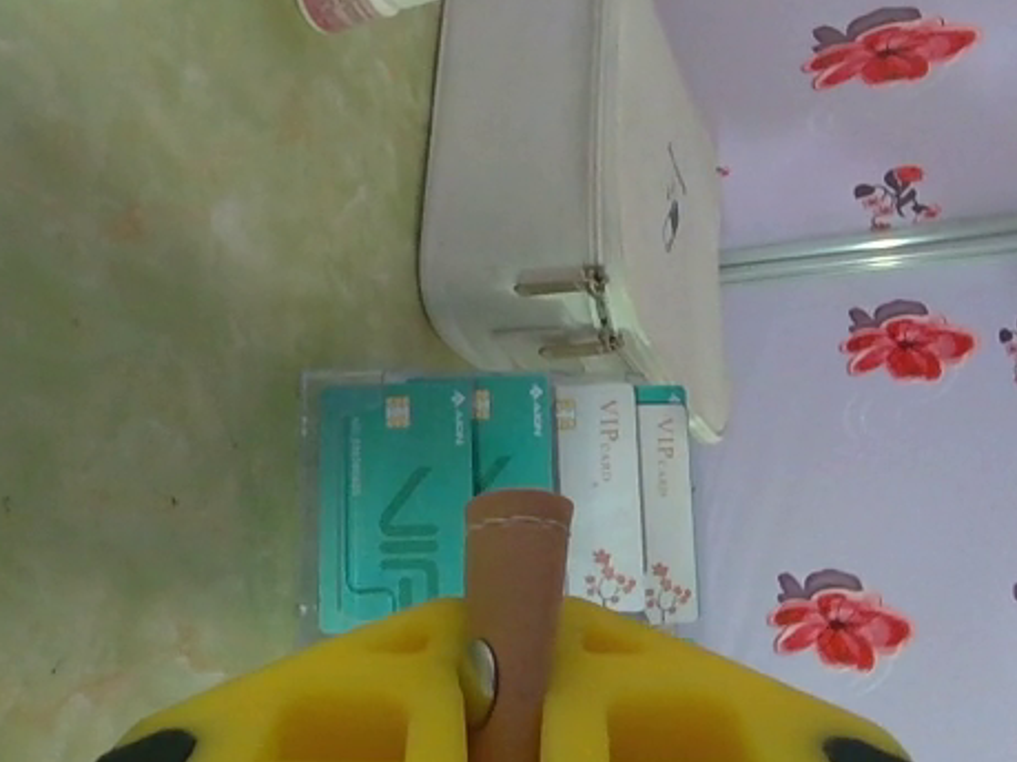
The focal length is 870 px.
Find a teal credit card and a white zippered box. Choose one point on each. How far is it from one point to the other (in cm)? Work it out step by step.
Teal credit card: at (510, 402), depth ≈ 32.3 cm
White zippered box: at (570, 235), depth ≈ 36.5 cm
Offset in the image plane ≈ 7.0 cm
Depth offset = 36.5 - 32.3 = 4.2 cm
Distance = √(offset in the image plane² + depth offset²) = √(7.0² + 4.2²) = 8.2 cm
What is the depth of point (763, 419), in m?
0.878
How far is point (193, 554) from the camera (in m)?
0.255
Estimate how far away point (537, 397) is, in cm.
32.4
